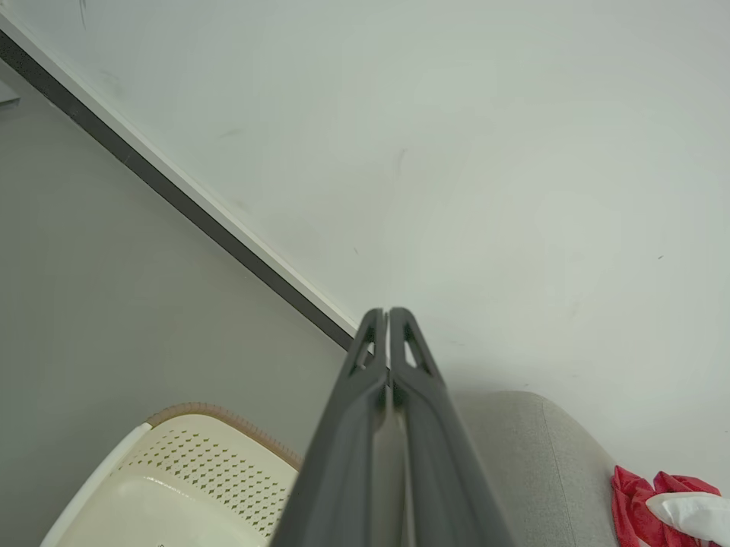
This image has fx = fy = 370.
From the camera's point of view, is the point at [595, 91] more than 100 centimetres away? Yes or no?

No

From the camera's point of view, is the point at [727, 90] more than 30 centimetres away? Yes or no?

Yes

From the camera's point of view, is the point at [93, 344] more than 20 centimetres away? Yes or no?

Yes

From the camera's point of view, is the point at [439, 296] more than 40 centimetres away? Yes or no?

Yes

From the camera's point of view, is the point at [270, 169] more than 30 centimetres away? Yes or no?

Yes

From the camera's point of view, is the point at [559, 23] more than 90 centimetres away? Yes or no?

No

